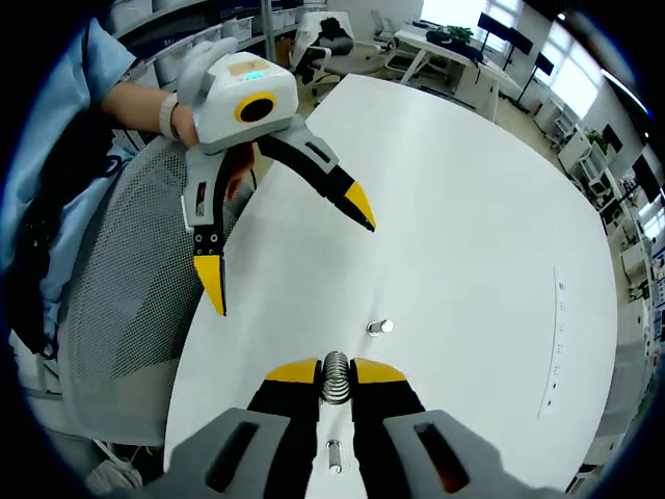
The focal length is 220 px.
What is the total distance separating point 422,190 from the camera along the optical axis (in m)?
0.317

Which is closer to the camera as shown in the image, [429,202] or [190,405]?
[190,405]

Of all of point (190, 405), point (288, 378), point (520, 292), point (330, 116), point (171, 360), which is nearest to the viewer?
point (288, 378)

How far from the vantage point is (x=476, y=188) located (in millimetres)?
330

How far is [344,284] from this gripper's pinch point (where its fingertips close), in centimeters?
13.6

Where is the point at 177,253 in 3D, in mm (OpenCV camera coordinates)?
(-221, -6, 246)

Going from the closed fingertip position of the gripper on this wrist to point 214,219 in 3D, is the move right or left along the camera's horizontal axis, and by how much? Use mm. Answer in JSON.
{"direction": "left", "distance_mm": 94}

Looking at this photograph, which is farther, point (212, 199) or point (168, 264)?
point (168, 264)

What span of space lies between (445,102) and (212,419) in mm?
843

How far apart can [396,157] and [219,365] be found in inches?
16.11

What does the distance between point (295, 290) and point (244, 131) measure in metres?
0.180

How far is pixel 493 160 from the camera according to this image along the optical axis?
371 millimetres

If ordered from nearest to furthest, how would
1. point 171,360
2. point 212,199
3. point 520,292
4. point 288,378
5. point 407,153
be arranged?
point 288,378 < point 212,199 < point 171,360 < point 520,292 < point 407,153

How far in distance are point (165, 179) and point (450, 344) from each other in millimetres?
417

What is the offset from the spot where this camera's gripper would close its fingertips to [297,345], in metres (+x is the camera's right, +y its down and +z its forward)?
(-0.048, 0.038, 0.104)

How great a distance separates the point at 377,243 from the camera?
280 millimetres

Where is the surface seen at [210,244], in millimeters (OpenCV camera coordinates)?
(-93, -9, 142)

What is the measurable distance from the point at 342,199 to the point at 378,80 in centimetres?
55.1

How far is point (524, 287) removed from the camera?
264mm

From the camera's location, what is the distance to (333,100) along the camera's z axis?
41.0cm

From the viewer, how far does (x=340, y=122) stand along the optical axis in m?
0.375

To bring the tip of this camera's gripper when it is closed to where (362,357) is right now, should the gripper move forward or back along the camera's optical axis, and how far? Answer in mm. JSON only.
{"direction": "forward", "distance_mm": 102}

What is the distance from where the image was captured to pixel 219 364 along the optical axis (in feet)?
0.702

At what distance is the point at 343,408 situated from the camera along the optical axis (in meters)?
0.205

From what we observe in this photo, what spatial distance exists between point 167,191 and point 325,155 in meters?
0.212

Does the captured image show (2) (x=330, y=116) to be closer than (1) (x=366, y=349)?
No

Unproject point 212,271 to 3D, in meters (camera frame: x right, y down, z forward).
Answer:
(-0.091, 0.011, 0.143)
